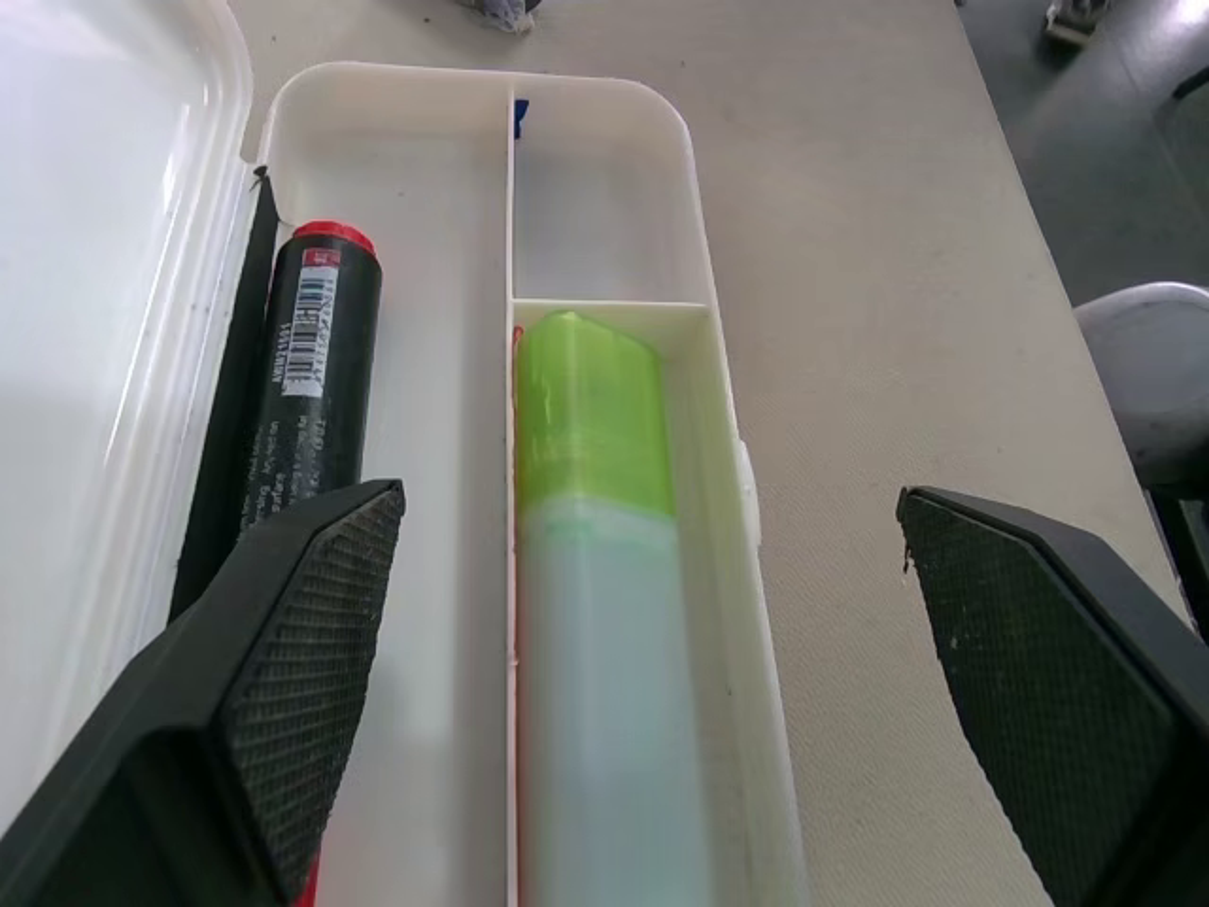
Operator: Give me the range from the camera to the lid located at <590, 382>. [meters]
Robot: About 0.13 meters.
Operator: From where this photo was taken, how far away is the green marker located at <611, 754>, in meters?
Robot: About 0.11 meters.
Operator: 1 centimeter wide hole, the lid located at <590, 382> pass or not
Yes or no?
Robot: No.
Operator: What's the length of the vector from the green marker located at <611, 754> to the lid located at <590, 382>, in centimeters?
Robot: About 6 centimeters.
